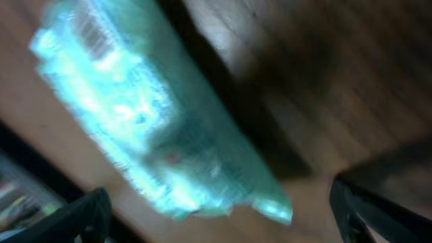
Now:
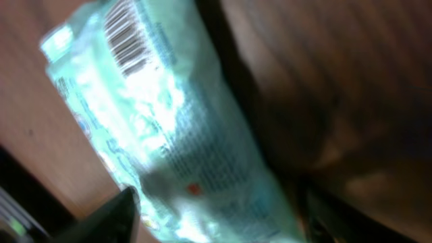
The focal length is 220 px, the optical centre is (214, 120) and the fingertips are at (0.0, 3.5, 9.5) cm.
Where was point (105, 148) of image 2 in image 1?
[98, 131]
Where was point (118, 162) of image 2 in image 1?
[111, 142]
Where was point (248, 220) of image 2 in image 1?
[225, 181]
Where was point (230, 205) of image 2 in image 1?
[203, 167]
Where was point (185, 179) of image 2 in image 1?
[164, 149]
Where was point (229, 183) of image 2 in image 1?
[200, 148]
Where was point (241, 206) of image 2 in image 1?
[213, 167]
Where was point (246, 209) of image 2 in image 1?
[220, 171]
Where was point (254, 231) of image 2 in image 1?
[231, 191]
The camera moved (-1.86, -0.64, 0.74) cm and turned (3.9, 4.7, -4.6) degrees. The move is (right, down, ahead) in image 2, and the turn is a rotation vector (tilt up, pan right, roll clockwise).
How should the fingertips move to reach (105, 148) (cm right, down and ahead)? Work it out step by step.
Same point in image 1: (98, 131)
Lens distortion: small
Without the rotation = (98, 131) rotated by (-3.9, -4.7, 4.6) degrees = (72, 136)
Parallax in x = 72 - 105 = -33 px
Pixels from centre = 72 - 214 = -142 px
Depth = (focal length * move right - pixels from centre * move ahead) / parallax = (220 * (-1.86) - (-142) * 0.74) / (-33) = (-409.2 - (-105.08)) / (-33) = -304.12 / (-33) = 9.2 cm
Right of the camera = (x - centre x) * depth / focal length = (105 - 214) * 9.2 / 220 = -4.6 cm
Down from the camera = (y - centre y) * depth / focal length = (148 - 120) * 9.2 / 220 = 1.2 cm
Offset = (right, down, depth) - fingertips = (-4.6, 1.2, 9.2) - (0.0, 3.5, 9.5) = (-4.6, -2.3, -0.3) cm
Between the fingers? no
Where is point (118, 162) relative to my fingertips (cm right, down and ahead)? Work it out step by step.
Same point in image 1: (111, 142)
Lens distortion: small
Without the rotation = (111, 142) rotated by (-3.9, -4.7, 4.6) degrees = (85, 149)
Parallax in x = 85 - 118 = -33 px
Pixels from centre = 85 - 214 = -129 px
Depth = (focal length * move right - pixels from centre * move ahead) / parallax = (220 * (-1.86) - (-129) * 0.74) / (-33) = (-409.2 - (-95.46)) / (-33) = -313.74 / (-33) = 9.5 cm
Right of the camera = (x - centre x) * depth / focal length = (118 - 214) * 9.5 / 220 = -4.1 cm
Down from the camera = (y - centre y) * depth / focal length = (162 - 120) * 9.5 / 220 = 1.8 cm
Offset = (right, down, depth) - fingertips = (-4.1, 1.8, 9.5) - (0.0, 3.5, 9.5) = (-4.1, -1.7, 0.0) cm
Between the fingers? maybe
